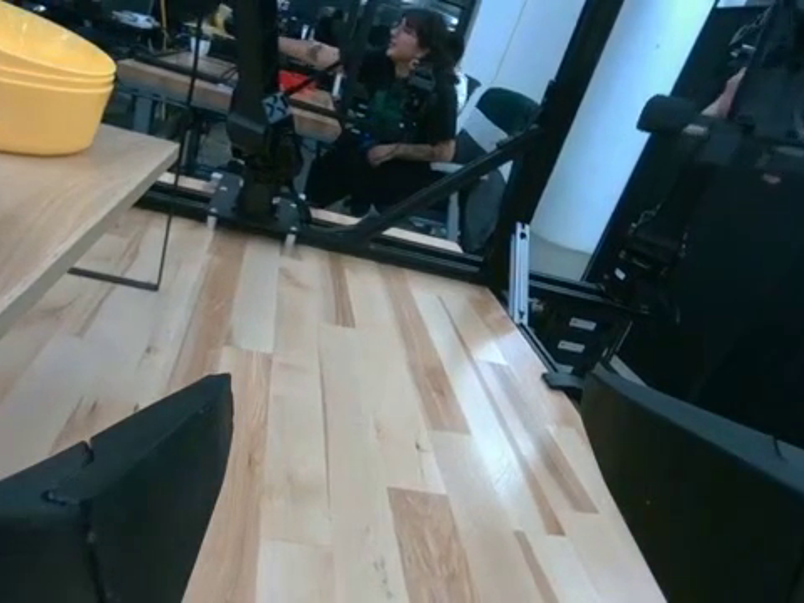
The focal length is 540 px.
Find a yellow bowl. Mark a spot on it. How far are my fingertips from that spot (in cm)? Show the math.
Where the fingertips would meet: pixel (415, 402), depth ≈ 11.0 cm
Yellow bowl: pixel (47, 116), depth ≈ 33.6 cm
Forward = object depth - fingertip depth = 33.6 - 11.0 = 22.6 cm
Right of the fingertips ≈ -20.9 cm
Down from the fingertips ≈ -13.8 cm
Straight-line distance = √(forward² + right² + down²) = √(22.6² + (-20.9)² + (-13.8)²) = 33.7 cm
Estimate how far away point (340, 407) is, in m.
0.455
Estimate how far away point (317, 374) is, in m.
0.489
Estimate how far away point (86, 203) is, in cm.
30.1
